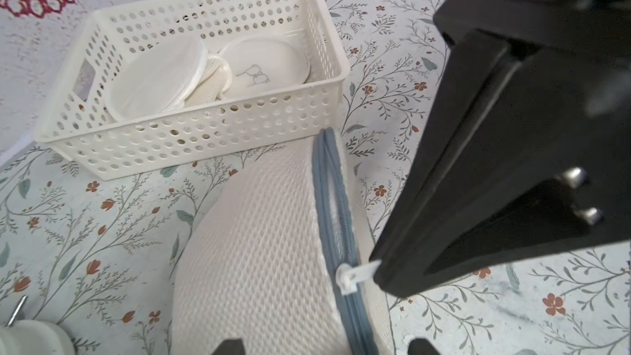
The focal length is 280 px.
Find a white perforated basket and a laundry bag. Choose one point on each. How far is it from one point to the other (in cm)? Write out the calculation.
White perforated basket: pixel (278, 4), depth ≈ 46.4 cm
Laundry bag: pixel (283, 229), depth ≈ 12.9 cm
Offset across the image ≈ 31.6 cm
Depth offset = 46.4 - 12.9 = 33.5 cm
Distance = sqrt(offset across the image^2 + depth offset^2) = sqrt(31.6^2 + 33.5^2) = 46.1 cm
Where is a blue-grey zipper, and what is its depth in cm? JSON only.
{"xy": [339, 244], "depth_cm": 11.7}
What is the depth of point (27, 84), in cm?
41.5
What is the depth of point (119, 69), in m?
0.438
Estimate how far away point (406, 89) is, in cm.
40.2
